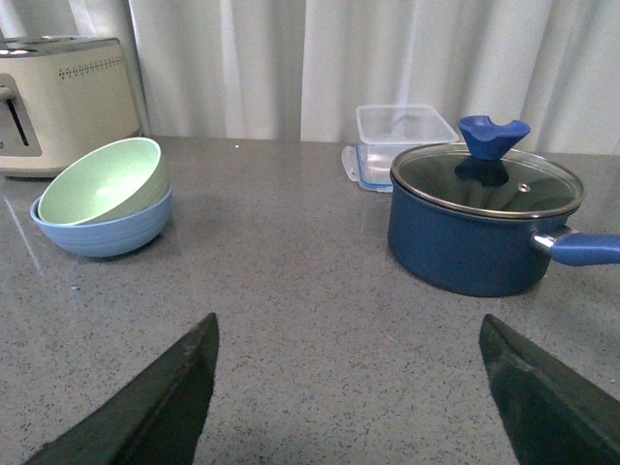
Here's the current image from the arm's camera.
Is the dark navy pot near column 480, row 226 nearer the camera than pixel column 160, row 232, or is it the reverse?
the dark navy pot near column 480, row 226
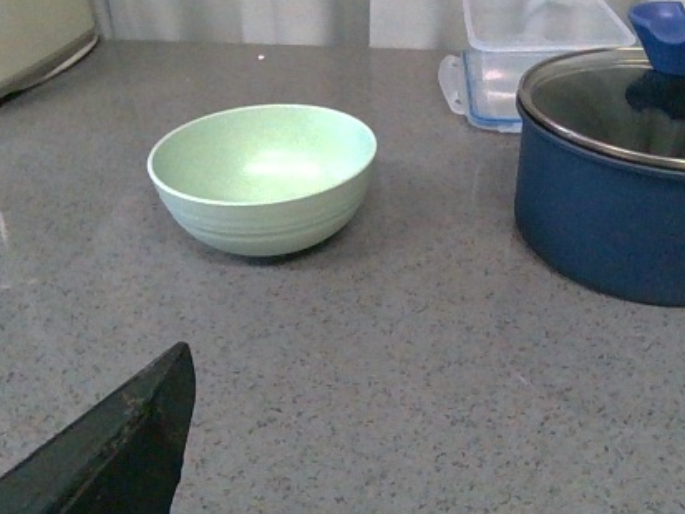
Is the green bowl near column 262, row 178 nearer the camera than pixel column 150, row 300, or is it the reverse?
pixel column 150, row 300
